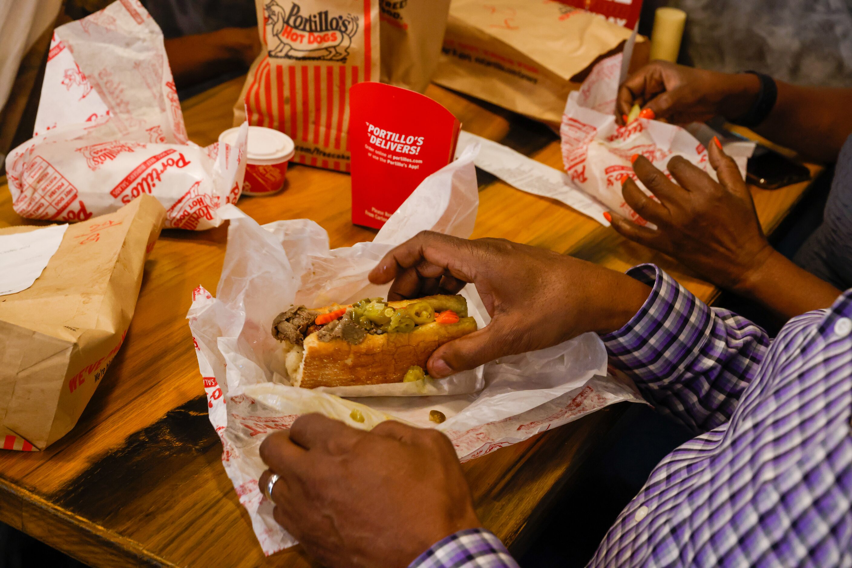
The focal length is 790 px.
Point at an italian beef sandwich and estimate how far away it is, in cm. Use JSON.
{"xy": [367, 340], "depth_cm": 63.3}
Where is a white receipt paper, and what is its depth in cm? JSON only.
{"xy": [531, 174], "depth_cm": 93.2}
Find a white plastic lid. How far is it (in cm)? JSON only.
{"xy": [262, 145], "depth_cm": 81.8}
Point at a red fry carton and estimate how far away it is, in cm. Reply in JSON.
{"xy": [394, 147], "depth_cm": 74.2}
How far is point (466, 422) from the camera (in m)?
0.580
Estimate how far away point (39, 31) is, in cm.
79.3
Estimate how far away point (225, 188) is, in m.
0.735
